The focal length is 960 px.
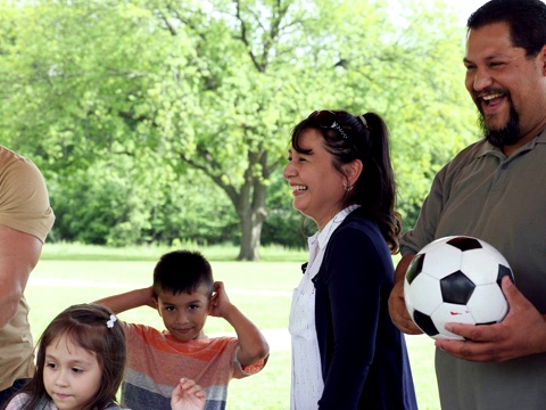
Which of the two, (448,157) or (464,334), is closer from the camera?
(464,334)

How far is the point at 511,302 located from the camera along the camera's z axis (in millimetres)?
2374

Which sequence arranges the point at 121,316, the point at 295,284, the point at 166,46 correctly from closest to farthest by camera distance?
1. the point at 121,316
2. the point at 295,284
3. the point at 166,46

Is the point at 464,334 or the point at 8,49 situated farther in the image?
the point at 8,49

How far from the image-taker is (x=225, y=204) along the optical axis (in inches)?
1276

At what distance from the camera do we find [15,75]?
83.6ft

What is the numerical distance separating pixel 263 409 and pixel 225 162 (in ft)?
58.3

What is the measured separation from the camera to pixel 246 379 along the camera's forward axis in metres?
8.63

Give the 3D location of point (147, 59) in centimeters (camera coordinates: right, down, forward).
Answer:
(-320, -369, 2450)

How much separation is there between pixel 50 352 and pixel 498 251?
127cm

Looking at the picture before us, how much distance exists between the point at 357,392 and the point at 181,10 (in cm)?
2379

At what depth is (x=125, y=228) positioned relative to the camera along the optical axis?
30.1 meters

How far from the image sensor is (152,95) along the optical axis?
23.5 meters

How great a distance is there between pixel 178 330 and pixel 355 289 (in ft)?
3.94

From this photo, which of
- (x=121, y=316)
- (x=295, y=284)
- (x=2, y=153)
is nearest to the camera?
(x=2, y=153)

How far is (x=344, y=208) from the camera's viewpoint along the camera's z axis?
299 centimetres

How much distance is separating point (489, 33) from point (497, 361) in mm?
908

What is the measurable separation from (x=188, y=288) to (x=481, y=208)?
1357 millimetres

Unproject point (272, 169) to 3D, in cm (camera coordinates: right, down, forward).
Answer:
(-2, -96, 2574)

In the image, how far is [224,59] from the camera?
1003 inches

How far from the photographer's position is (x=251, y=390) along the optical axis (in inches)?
317

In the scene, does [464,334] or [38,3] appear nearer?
[464,334]

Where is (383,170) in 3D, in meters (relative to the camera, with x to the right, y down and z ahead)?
(0.35, -0.11, 3.05)
